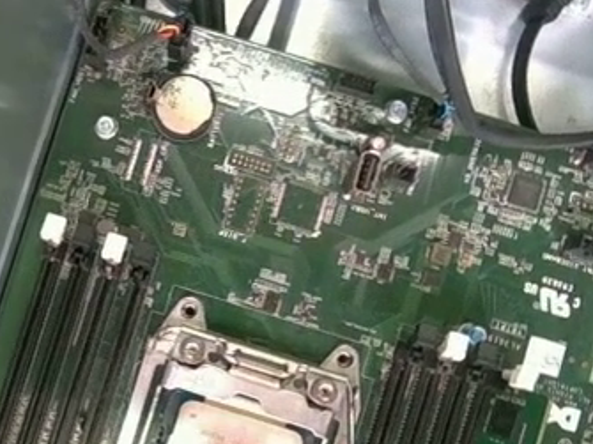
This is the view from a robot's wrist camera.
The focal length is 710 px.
How far does the point at (455, 398) lie from the point of view of this shot? Answer: ~24.3 centimeters
If I'm looking through this camera, how far away is the cpu cover near (250, 368)? Answer: ~23.2 centimeters
From this vantage point, how far off is the green motherboard near (335, 209)? Answer: ~24.9 centimeters
Range to the point at (292, 241)? Answer: ~24.5 centimeters
If you stretched a string from the point at (455, 398) straight to the point at (149, 27), how long would it be? Answer: ~16.5 centimeters
Estimate, in the real 3D scene, the distance from the green motherboard near (335, 209) to the cpu cover near (250, 368). Answer: ~6.2 centimeters
Between the point at (91, 363) and the point at (461, 6), what's closest to the camera? Answer: the point at (91, 363)
What's the depth to the point at (153, 55)? Answer: ~24.6 centimeters
